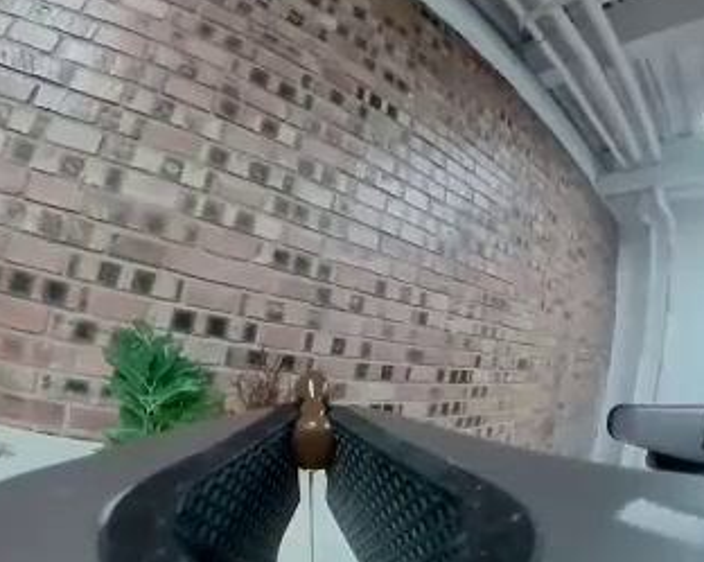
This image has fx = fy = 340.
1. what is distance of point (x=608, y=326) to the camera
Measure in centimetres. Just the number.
265.2
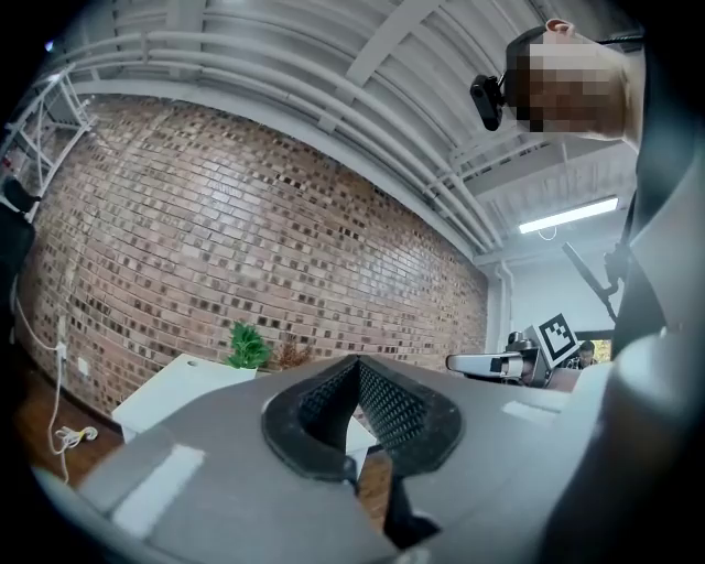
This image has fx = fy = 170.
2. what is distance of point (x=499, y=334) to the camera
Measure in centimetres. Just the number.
220.5
